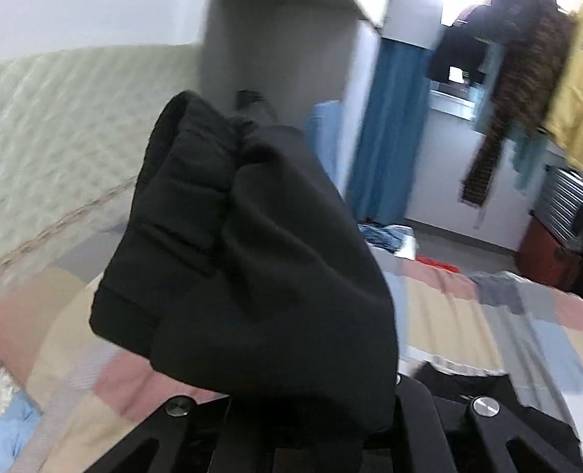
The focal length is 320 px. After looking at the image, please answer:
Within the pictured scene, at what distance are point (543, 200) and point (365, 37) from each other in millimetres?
1615

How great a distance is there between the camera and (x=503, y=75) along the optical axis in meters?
0.953

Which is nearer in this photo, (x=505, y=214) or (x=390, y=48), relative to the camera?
(x=390, y=48)

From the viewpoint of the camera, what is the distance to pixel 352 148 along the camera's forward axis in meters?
1.729

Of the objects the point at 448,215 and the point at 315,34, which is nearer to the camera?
the point at 315,34

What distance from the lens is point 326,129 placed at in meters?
0.976

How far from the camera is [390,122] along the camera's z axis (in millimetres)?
1799

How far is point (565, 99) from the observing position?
2.427 ft

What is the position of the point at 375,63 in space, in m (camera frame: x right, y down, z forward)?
(0.455, -0.995, 1.596)

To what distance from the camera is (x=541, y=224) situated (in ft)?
5.494

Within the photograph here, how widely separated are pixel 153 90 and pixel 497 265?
2251mm

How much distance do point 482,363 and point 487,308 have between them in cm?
19.1

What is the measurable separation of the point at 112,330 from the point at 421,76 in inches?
79.02

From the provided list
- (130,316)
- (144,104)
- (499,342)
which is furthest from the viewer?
(144,104)

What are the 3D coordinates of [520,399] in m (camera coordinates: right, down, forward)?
(0.444, 0.335, 0.457)

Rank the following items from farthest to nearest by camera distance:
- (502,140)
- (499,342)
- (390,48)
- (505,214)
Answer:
(505,214) → (390,48) → (502,140) → (499,342)

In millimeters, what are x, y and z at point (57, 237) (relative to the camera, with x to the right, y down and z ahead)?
(-515, 4, 564)

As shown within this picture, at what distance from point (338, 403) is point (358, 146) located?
201.4cm

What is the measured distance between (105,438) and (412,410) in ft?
1.534

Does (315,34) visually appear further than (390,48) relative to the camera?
No

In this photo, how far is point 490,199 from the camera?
1928 mm

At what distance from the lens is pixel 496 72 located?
1091mm

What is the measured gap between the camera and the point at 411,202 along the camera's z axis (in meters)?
2.123
